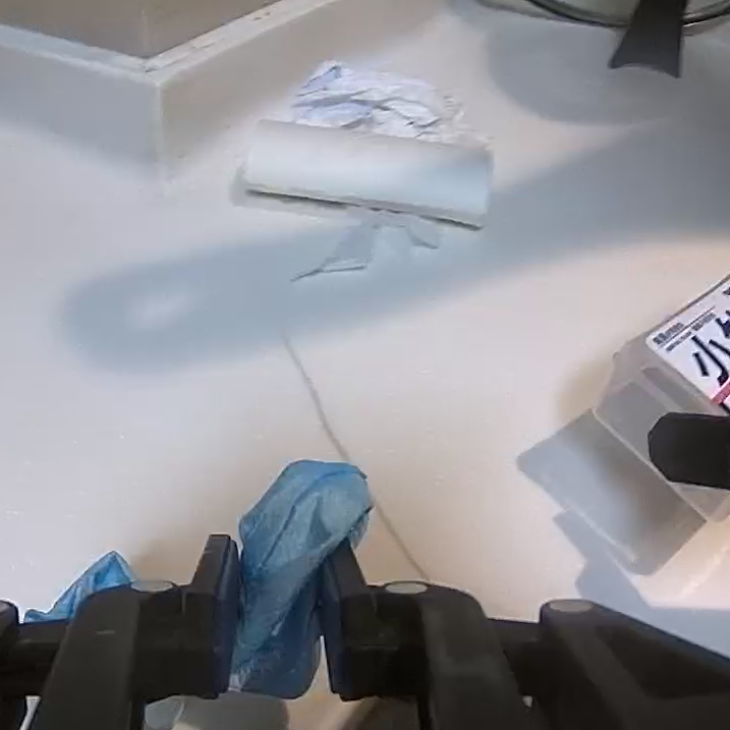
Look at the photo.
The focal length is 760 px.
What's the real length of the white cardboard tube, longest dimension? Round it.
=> I'd put the white cardboard tube at 11 cm.
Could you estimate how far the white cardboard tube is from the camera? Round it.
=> I'd say 32 cm.
